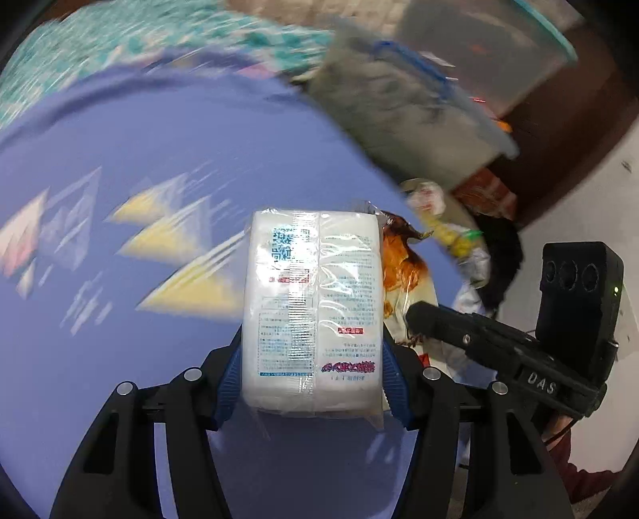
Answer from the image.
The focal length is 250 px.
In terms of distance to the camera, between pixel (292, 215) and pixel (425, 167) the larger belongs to pixel (425, 167).
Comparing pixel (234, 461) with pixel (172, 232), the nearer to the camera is pixel (234, 461).
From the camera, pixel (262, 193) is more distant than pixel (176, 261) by 2.3 in.
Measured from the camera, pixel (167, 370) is 4.5 in away.
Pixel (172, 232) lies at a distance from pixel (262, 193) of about 3.4 in.
